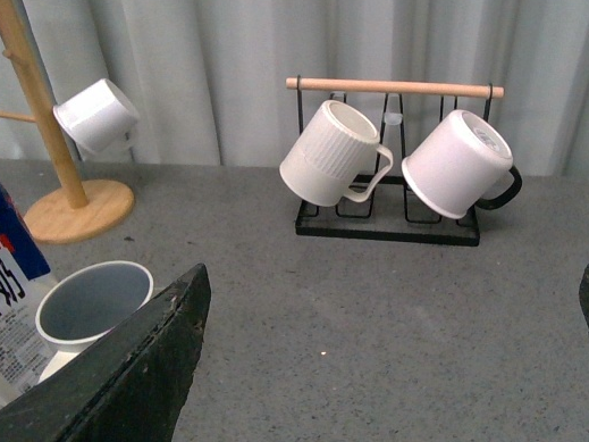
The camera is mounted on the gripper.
Operator: How far must you still advance to be level with the cup located at 94,303? Answer in cm. Roughly is fine. Say it as you would aloud.
Robot: nineteen centimetres
Operator: Relative to the gripper, where exactly is the milk located at 2,318: left/right, above/below, ahead/behind? Answer in cm. Roughly is fine. Say it as you would aloud.
Robot: left twenty-five centimetres, down seventeen centimetres, forward fourteen centimetres
Operator: Shift needed to aim at the cup located at 94,303, excluding any forward motion? Answer in cm. Roughly is fine. Say it as you would aloud.
Robot: left twenty-two centimetres, down twenty-one centimetres
